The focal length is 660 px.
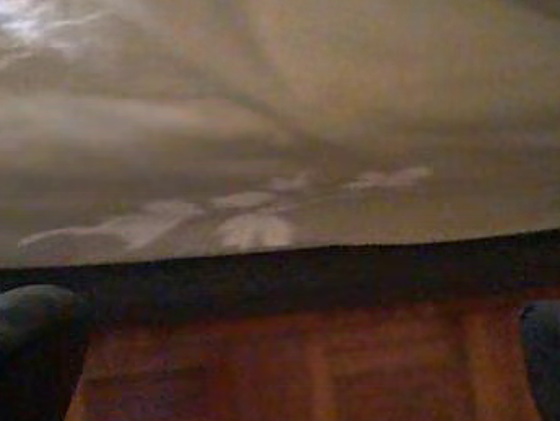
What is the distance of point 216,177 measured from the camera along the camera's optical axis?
12.53 inches

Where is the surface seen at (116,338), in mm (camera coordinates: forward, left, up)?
(654, 165, -130)

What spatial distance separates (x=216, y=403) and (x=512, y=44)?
0.484 m

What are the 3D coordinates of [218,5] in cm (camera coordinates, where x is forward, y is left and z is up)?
(27.9, 2.5, 8.3)

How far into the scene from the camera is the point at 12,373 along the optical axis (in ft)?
0.235

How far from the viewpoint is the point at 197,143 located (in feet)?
0.969

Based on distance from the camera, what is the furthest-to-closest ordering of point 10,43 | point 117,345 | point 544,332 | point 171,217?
point 117,345, point 171,217, point 10,43, point 544,332

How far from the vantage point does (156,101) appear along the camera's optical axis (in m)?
0.284

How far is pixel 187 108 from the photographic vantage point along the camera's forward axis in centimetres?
28.7

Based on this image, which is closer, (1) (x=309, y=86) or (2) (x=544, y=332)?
(2) (x=544, y=332)

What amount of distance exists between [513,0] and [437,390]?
50.0 cm

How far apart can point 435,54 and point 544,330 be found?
21.6 centimetres

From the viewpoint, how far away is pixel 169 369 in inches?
25.91

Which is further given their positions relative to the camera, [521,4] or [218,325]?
[218,325]

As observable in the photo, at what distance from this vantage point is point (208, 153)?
11.76 inches

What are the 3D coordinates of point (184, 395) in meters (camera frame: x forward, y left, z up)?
(0.655, 0.098, -0.189)

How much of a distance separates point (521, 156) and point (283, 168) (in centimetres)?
12.6

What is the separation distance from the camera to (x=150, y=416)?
64.5 cm

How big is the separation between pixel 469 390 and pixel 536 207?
346 millimetres

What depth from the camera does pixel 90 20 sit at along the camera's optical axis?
0.887ft

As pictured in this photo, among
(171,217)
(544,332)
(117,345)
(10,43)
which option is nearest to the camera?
(544,332)

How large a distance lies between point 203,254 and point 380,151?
148 mm

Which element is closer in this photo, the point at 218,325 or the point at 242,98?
the point at 242,98
